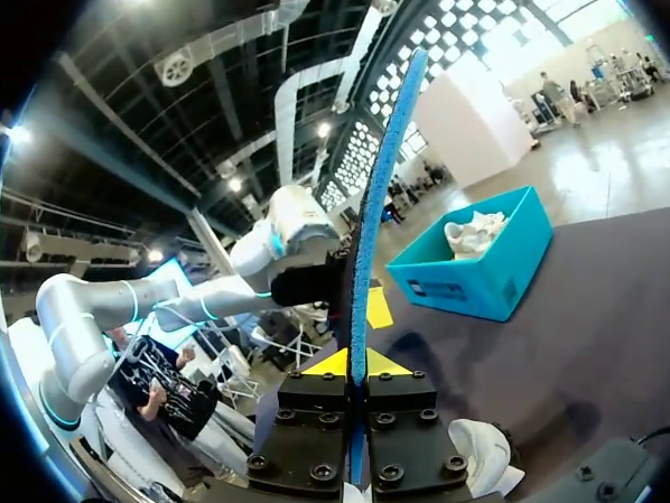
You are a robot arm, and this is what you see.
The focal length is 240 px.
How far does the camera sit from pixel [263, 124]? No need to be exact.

5.4 m.

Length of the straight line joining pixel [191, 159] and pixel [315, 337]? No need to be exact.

5.0 m.

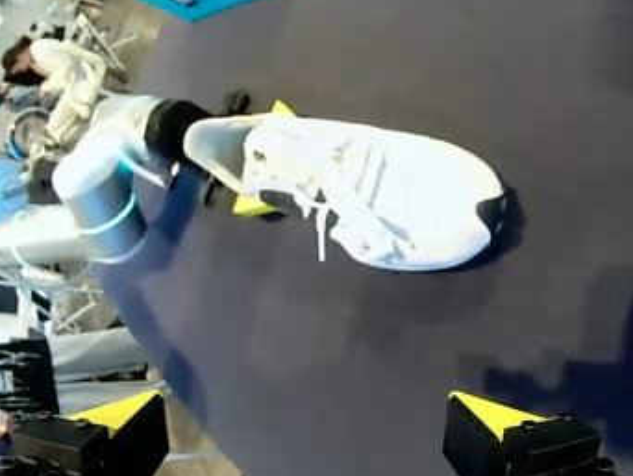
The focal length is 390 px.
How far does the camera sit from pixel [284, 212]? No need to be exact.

0.4 m.

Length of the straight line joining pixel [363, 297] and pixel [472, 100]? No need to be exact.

0.2 m.

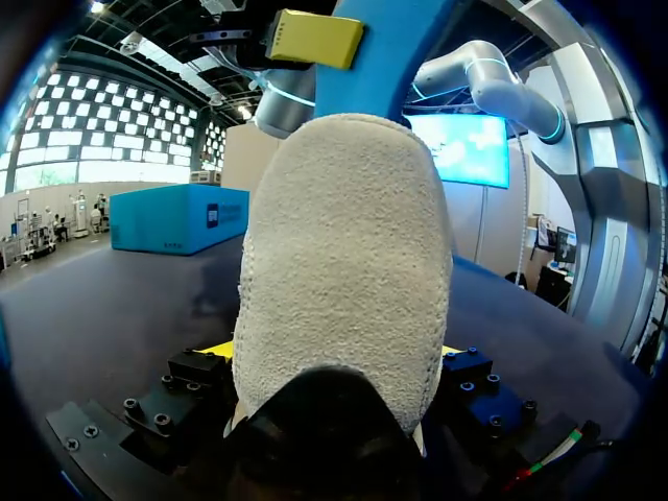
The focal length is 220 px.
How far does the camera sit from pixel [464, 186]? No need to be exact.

2.0 m.

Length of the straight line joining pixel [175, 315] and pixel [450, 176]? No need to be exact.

2.0 m.

